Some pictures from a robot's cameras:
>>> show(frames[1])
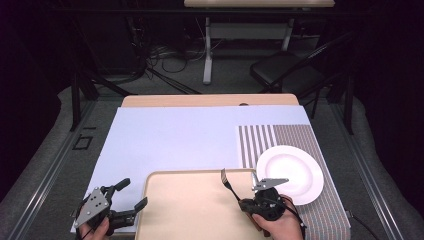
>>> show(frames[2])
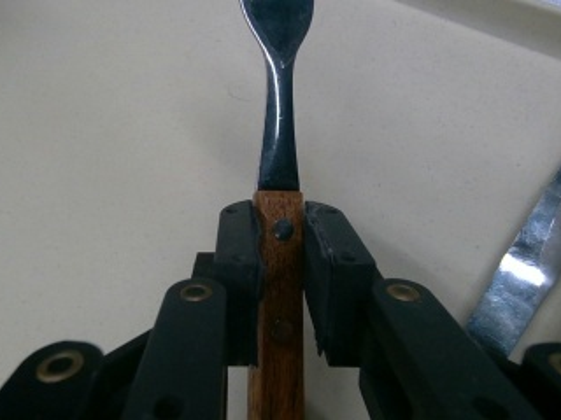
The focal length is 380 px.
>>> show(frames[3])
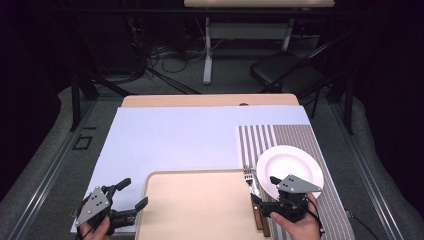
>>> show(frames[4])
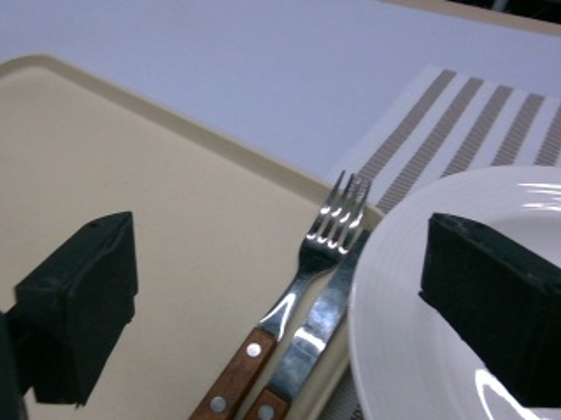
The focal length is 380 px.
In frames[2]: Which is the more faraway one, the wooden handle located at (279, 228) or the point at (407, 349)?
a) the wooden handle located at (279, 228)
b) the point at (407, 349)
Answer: a)
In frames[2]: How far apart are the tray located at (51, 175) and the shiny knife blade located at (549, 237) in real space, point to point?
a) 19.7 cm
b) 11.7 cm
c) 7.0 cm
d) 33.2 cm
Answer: a)
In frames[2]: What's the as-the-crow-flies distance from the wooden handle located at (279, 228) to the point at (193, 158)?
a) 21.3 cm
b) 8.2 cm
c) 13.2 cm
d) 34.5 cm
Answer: b)
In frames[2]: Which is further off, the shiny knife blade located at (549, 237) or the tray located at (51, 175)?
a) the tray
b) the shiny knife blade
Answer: a)
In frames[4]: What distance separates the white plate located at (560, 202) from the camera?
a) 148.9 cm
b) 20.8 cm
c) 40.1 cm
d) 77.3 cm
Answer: b)
